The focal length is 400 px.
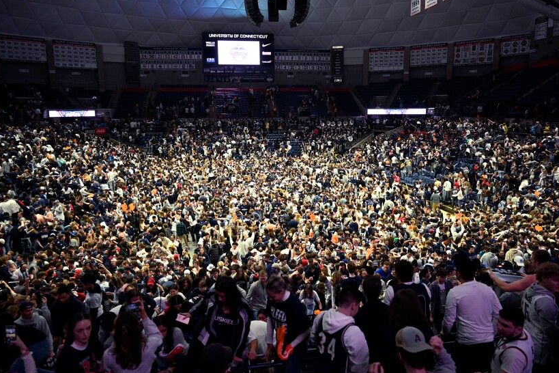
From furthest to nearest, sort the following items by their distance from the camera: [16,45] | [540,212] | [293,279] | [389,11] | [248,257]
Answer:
[389,11] → [16,45] → [540,212] → [248,257] → [293,279]

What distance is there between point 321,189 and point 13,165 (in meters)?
11.6

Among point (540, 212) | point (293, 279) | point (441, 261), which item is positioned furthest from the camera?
point (540, 212)

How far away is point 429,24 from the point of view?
35.9m

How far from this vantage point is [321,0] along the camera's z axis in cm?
3727

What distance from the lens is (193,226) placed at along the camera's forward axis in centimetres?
1360

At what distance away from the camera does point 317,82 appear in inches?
1585

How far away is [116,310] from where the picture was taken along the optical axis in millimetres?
4608

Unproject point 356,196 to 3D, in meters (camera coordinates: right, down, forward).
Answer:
(3.23, 0.41, 16.78)

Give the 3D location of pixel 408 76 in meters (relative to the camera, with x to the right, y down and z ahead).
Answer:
(12.20, -10.42, 37.85)

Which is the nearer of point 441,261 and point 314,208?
point 441,261

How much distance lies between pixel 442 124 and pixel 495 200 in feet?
40.0

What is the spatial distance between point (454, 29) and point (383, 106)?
29.2 ft

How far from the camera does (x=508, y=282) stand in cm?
412

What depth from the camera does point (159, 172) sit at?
19.4 m

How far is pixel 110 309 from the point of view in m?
6.10

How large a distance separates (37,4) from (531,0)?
33.8 metres

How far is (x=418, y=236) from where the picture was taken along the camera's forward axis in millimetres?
11117

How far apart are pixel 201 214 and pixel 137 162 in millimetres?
9260

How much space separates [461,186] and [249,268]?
1204 centimetres

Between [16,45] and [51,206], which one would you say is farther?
[16,45]

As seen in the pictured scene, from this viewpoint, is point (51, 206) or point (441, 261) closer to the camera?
point (441, 261)

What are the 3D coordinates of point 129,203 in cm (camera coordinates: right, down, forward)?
(-548, 64, 1476)
